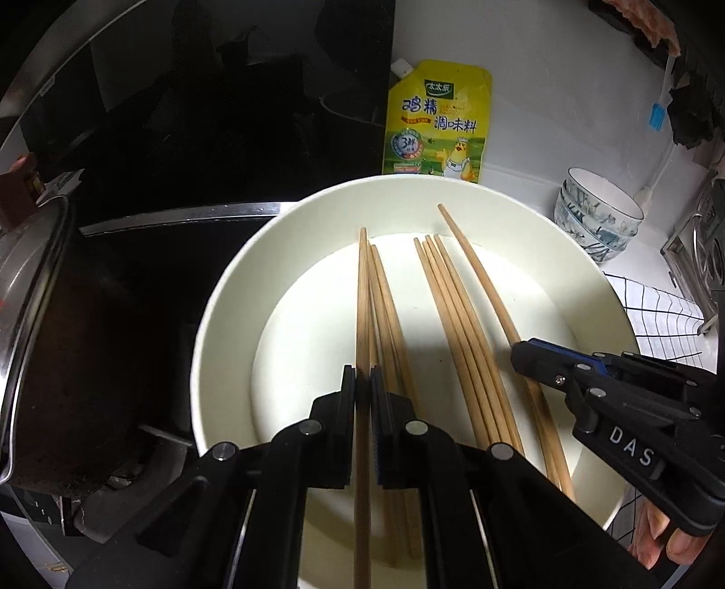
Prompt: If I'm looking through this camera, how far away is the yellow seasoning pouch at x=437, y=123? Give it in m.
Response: Approximately 0.257 metres.

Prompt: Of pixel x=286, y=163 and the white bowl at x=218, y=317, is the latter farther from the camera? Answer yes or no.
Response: No.

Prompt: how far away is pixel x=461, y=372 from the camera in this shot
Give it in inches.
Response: Close to 6.8 inches.

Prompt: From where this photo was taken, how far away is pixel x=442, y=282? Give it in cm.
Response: Depth: 21.2 centimetres.

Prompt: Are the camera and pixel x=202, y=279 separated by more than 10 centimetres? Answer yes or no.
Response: Yes.

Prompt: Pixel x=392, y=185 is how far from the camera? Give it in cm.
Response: 20.6 centimetres or so.

